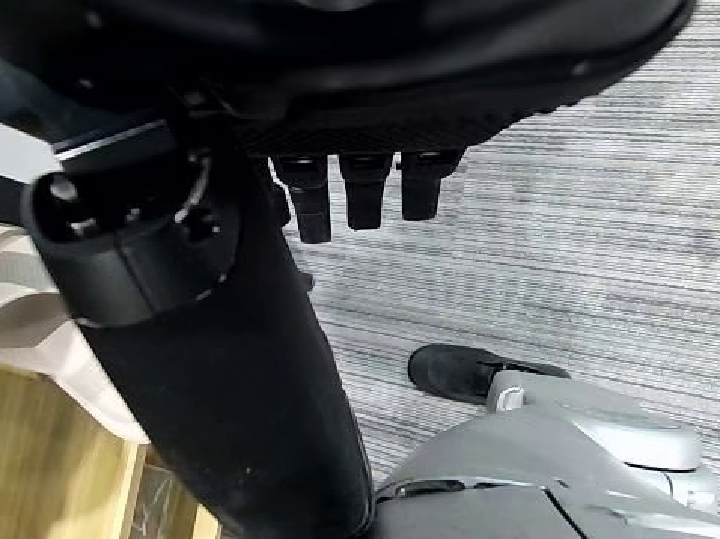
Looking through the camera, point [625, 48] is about 58 mm away.
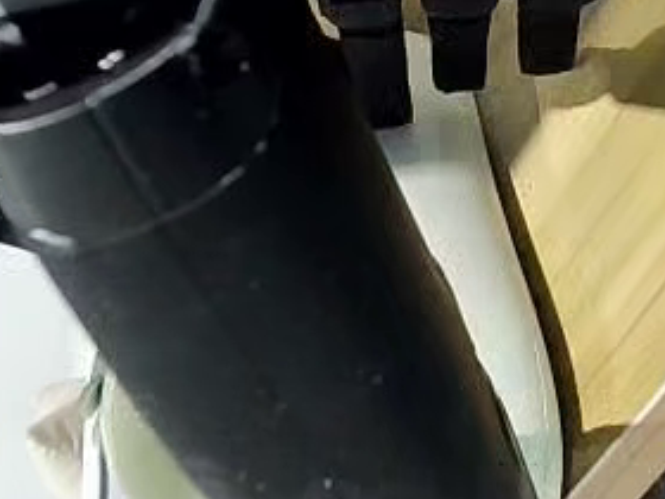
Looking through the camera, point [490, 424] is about 99 mm away.
